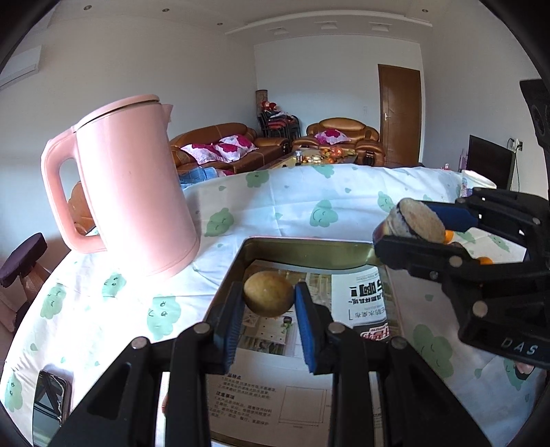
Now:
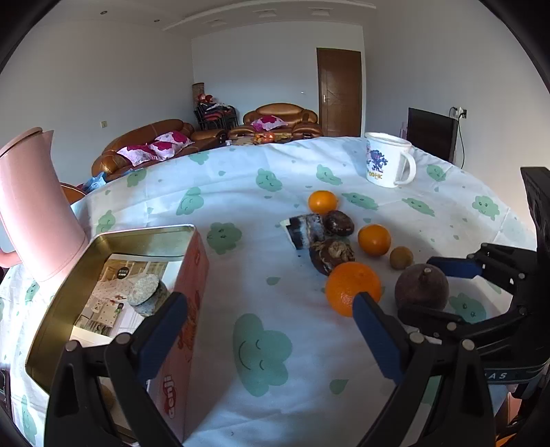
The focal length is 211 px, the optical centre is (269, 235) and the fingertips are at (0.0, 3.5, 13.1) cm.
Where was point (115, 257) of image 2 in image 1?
[261, 264]
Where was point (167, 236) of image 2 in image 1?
[332, 249]
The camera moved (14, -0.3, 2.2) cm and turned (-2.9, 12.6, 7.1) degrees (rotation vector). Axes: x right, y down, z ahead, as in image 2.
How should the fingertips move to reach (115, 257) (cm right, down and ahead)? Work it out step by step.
Same point in image 1: (261, 264)
Lens distortion: too large to triangulate
Depth by eye ≈ 21.9 cm
Right of the camera ≈ -19.9 cm
Down from the camera ≈ 2.9 cm
Offset = (right, down, depth) - fingertips = (-19.9, 2.9, 21.9) - (0.0, 3.5, 13.1) = (-19.9, -0.6, 8.8) cm
Is that point where the fingertips would close? no
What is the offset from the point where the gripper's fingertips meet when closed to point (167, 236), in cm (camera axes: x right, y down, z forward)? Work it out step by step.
Same point in image 1: (332, 249)
Lens distortion: too large to triangulate
Depth by eye ≈ 20.8 cm
Right of the camera ≈ -10.9 cm
Down from the camera ≈ 0.1 cm
Offset = (right, down, depth) - fingertips = (-10.9, 0.1, 20.8) - (0.0, 3.5, 13.1) = (-10.9, -3.4, 7.7) cm
Is that point where the fingertips would close? no
